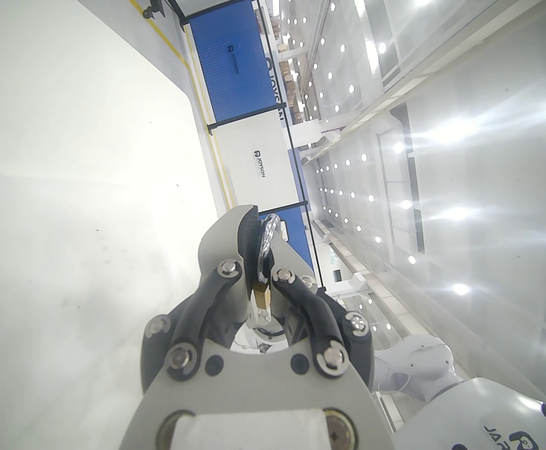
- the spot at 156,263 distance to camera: 1 ft
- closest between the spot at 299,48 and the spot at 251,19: the spot at 251,19
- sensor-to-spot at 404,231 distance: 16 ft
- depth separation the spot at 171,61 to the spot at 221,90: 2 ft
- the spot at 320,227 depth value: 24 ft
